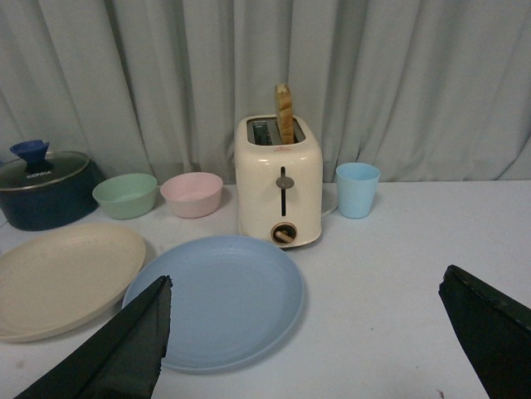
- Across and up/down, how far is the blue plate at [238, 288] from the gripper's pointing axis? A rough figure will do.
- 47 mm left; 262 mm down
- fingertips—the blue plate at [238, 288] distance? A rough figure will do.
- approx. 373 mm
